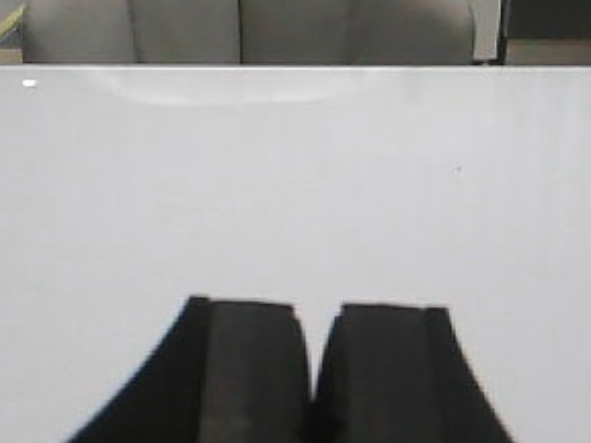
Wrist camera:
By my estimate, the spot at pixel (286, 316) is 0.111 meters from the camera.
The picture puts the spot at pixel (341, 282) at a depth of 0.542 meters.
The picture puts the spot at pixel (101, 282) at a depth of 0.546 meters.
